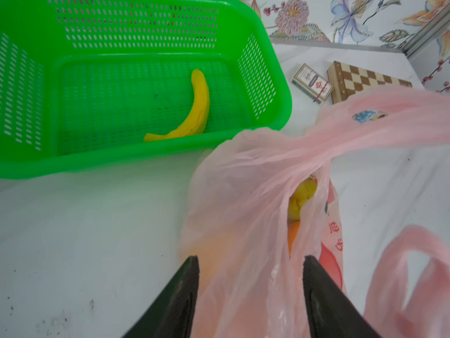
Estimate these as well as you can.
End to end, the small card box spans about 3.5 inches.
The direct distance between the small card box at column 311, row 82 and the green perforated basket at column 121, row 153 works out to 15.5 inches.
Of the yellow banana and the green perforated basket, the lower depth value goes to the green perforated basket.
